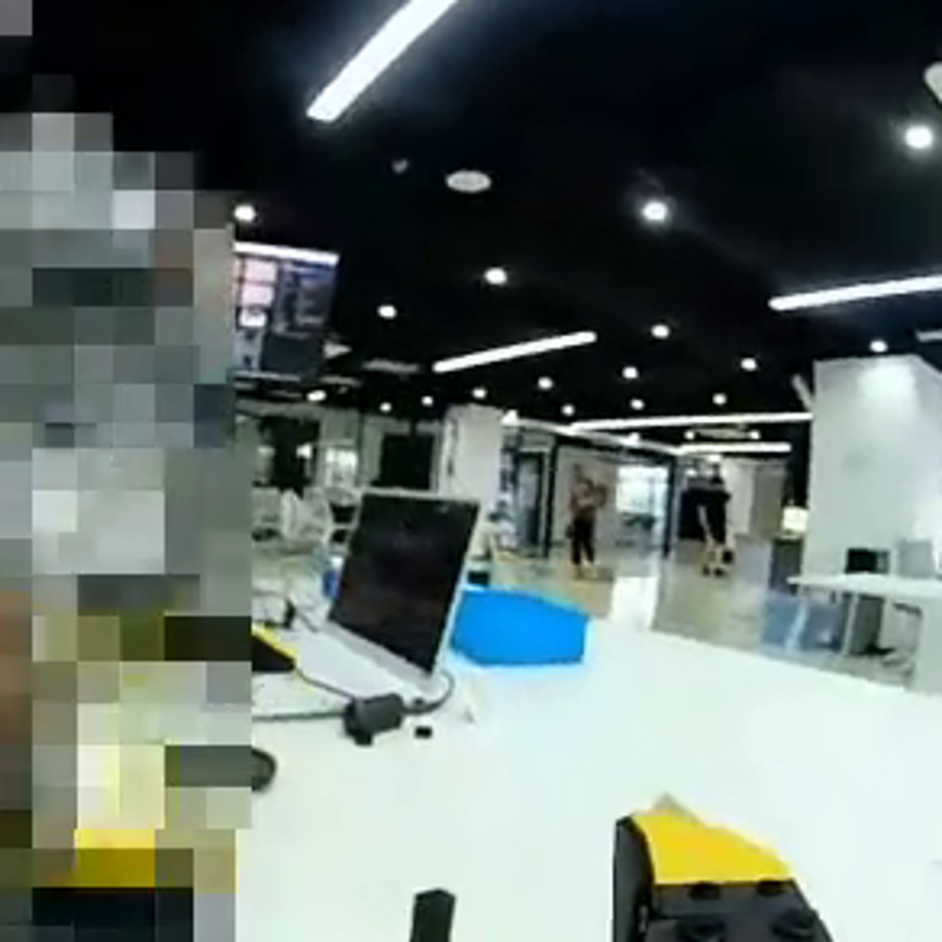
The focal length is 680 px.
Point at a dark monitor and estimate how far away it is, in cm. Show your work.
Position in the image: (411, 537)
Opposite edges: (379, 660), (422, 495)
Apparent size = √((422 − 379)² + (660 − 495)²) = 171 px
Actual size ≈ 23.8 cm
Depth = focal length × actual size / apparent size = 680 × 23.8 / 171 = 94.6 cm
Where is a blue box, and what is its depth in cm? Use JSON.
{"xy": [504, 624], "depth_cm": 111.9}
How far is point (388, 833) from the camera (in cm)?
48.7
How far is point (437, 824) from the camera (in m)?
0.517
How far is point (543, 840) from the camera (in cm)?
50.2
